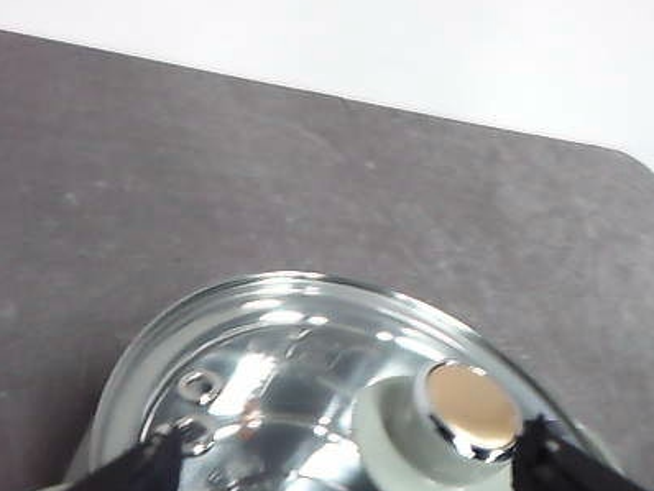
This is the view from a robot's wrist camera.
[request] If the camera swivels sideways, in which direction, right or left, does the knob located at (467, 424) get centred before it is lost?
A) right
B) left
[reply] A
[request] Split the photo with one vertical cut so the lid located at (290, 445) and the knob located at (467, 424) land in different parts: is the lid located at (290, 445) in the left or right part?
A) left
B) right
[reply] A
